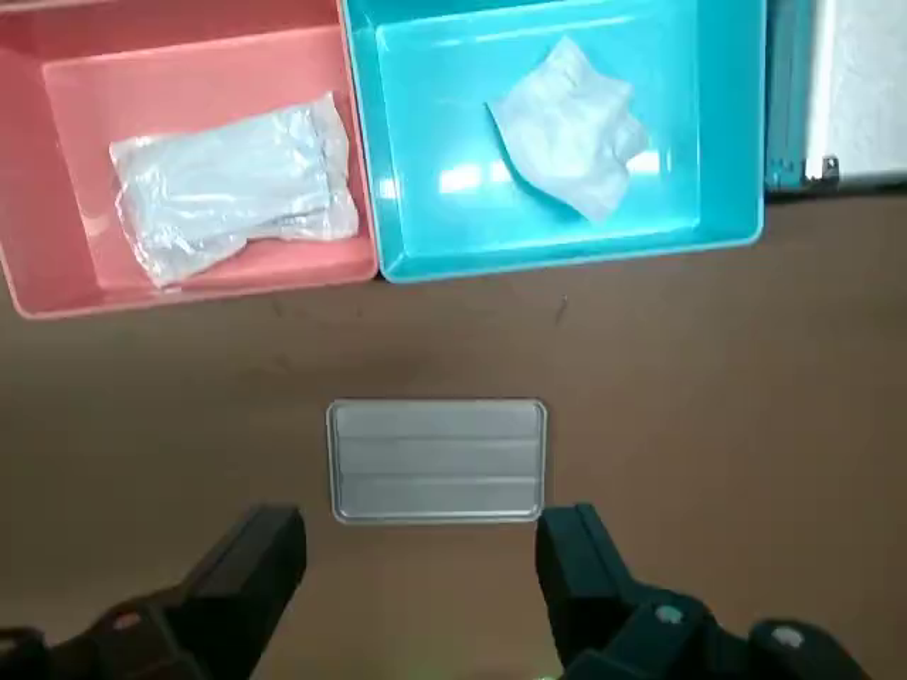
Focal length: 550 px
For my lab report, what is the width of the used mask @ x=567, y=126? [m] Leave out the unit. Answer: 0.134
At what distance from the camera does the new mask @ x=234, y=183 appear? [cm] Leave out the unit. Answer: 52.0
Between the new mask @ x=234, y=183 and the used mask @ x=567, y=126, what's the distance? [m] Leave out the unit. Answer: 0.320
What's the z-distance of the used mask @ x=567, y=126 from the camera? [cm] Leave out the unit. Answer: 51.0
